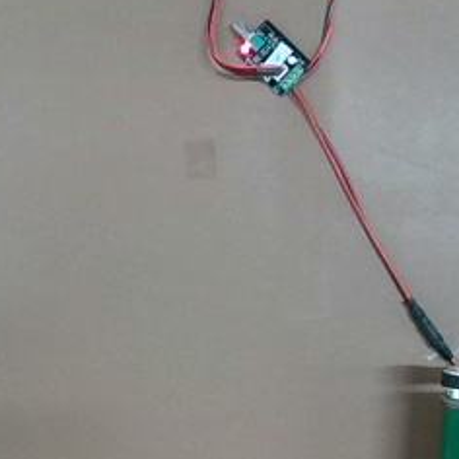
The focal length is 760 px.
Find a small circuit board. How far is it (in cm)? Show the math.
Position in the image: (265, 47)
Endpoints: (237, 21), (296, 80)
Size in the image = √((296 − 237)² + (80 − 21)²) = 83 px
Actual size ≈ 6.5 cm
Depth = focal length × actual size / size in the image = 760 × 6.5 / 83 = 59.5 cm
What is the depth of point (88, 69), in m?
0.579
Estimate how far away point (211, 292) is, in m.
0.602
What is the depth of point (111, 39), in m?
0.578
